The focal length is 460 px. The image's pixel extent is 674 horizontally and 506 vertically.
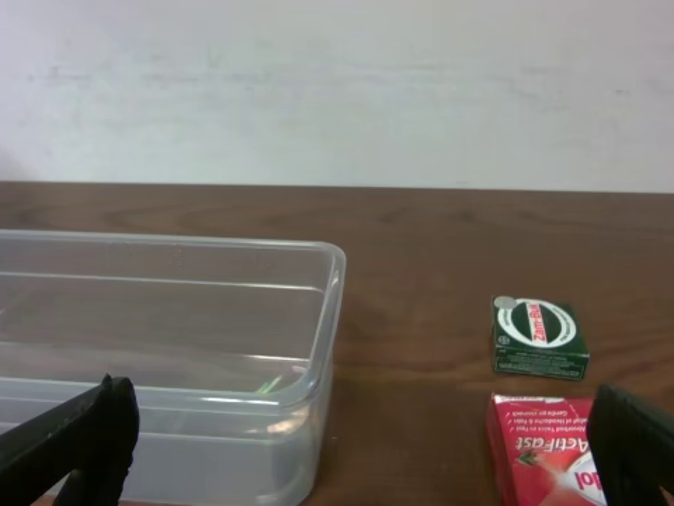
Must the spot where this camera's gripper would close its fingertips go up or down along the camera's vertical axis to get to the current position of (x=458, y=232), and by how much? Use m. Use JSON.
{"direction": "up", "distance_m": 0.057}

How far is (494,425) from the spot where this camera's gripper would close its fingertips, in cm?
19.2

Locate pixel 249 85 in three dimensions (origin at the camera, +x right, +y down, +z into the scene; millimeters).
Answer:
(-104, -201, 551)

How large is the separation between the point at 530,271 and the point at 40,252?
15.87 inches

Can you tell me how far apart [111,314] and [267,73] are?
0.34 meters

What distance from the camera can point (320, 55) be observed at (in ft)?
1.72

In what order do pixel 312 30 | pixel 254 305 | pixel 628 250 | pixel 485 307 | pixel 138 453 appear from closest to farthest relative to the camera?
pixel 138 453
pixel 254 305
pixel 485 307
pixel 628 250
pixel 312 30

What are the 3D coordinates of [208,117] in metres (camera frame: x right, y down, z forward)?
(-0.160, -0.170, 0.578)

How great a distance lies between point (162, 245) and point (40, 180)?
469 millimetres

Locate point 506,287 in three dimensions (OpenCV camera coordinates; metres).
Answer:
(0.155, 0.031, 0.409)

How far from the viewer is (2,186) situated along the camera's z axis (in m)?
0.65

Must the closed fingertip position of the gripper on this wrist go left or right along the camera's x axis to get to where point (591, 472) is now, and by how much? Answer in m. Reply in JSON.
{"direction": "right", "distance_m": 0.121}

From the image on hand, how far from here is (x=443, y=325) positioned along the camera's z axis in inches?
14.52

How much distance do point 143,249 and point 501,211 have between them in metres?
0.40

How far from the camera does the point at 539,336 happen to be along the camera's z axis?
1.028ft

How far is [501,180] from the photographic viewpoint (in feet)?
1.91

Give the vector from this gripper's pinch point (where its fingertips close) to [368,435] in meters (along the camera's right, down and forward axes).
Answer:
(0.015, 0.080, 0.190)

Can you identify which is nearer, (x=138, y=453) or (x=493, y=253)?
(x=138, y=453)

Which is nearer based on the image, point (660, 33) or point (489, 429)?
point (489, 429)

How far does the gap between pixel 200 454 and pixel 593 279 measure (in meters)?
0.37

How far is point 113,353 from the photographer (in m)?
0.35

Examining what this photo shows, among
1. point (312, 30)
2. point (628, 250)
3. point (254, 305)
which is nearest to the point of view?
point (254, 305)

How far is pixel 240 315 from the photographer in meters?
0.33

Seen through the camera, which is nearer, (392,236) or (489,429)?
(489,429)

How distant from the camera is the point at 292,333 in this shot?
32.9 centimetres

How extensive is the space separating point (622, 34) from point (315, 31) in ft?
1.12

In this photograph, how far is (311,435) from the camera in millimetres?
219
